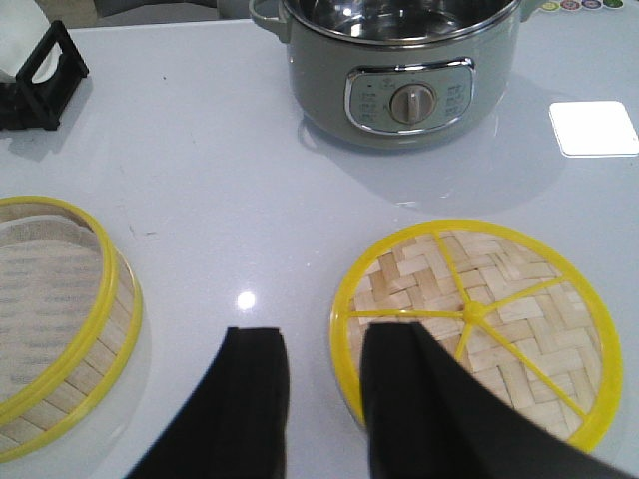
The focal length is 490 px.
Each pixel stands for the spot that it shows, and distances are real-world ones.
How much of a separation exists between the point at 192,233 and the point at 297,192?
0.379 ft

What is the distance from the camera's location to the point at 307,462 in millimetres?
360

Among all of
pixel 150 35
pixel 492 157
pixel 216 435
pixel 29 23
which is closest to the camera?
pixel 216 435

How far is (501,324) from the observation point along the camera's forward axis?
370 millimetres

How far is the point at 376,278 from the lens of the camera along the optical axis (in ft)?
1.382

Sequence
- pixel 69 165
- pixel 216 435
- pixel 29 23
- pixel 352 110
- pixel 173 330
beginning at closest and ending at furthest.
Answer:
pixel 216 435 → pixel 173 330 → pixel 352 110 → pixel 69 165 → pixel 29 23

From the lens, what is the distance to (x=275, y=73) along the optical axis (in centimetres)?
64.8

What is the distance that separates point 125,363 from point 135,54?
1.537 feet

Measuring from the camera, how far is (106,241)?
0.416 m

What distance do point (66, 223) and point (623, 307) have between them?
0.494 metres

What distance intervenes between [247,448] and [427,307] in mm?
329

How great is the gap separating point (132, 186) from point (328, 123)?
227 millimetres

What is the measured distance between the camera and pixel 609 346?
37.2 cm

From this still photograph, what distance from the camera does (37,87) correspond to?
23.27 inches

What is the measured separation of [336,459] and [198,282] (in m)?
0.199

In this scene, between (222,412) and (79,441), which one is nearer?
(222,412)

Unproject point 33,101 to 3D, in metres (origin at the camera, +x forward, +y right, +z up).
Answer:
(0.578, -0.329, 0.147)

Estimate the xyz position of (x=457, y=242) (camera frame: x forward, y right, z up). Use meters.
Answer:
(0.432, 0.124, -0.013)

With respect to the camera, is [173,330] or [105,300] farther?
[173,330]

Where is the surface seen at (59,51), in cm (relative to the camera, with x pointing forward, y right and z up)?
(63.3, -32.8, 22.5)

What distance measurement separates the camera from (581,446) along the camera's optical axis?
33.4 centimetres

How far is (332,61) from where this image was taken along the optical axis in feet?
1.490

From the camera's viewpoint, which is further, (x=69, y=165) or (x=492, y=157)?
(x=69, y=165)
